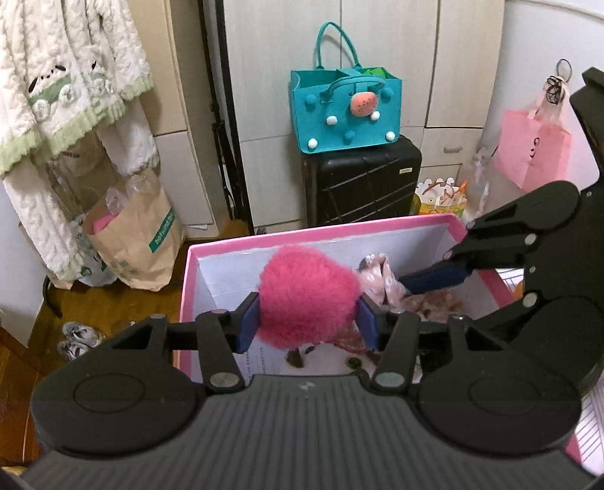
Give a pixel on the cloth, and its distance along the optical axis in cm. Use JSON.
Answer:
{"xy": [381, 279], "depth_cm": 17.8}

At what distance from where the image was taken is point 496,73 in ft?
2.669

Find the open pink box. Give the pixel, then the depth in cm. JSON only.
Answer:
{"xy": [321, 235], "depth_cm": 19.1}

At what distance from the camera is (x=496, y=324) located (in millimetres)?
96

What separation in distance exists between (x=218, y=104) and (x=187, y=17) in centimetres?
37.1

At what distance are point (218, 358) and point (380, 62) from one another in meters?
0.918

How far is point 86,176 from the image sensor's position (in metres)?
0.831

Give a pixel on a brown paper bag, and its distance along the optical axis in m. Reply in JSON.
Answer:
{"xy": [132, 234], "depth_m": 0.719}

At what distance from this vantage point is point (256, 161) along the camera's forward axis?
2.948 ft

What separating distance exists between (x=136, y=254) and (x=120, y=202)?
0.168 metres

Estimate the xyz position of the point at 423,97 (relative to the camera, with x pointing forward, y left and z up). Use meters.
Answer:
(0.850, -0.421, 0.481)

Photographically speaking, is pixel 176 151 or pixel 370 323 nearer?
pixel 370 323

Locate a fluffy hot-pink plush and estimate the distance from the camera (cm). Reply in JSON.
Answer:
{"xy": [308, 301], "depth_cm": 13.2}

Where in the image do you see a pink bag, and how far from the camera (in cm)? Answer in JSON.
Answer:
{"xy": [532, 150], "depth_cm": 68.1}

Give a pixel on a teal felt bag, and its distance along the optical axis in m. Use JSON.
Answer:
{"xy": [343, 109], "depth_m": 0.651}

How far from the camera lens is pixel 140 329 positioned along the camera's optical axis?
0.252 ft

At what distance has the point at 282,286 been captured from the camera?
0.442 ft

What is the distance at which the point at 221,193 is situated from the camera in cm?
120.4

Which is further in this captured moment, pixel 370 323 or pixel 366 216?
pixel 366 216

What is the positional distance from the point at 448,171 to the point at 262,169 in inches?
31.75

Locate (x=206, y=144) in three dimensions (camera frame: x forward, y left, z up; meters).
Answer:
(1.004, 0.379, 0.344)

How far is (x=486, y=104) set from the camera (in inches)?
35.44

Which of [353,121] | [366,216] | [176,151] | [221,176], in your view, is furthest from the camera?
[221,176]
